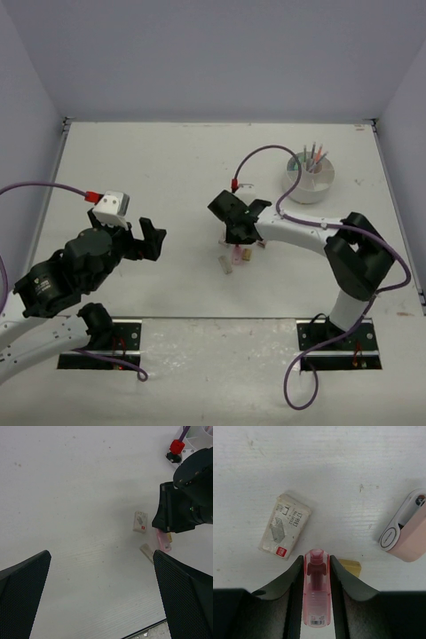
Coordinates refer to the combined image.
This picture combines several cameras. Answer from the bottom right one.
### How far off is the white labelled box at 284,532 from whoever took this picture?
6.1 inches

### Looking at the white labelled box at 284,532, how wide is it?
1.1 inches

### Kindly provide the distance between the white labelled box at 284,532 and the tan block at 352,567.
2.9 inches

